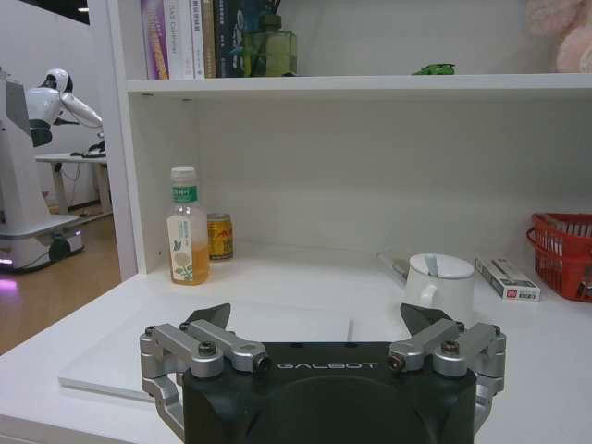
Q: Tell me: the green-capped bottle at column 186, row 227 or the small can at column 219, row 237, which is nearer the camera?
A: the green-capped bottle
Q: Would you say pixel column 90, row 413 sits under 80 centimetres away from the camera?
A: yep
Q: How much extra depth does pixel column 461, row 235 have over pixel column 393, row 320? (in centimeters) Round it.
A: 24 centimetres
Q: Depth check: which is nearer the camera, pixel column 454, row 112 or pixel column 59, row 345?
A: pixel column 59, row 345
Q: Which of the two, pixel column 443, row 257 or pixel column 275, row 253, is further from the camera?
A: pixel column 275, row 253
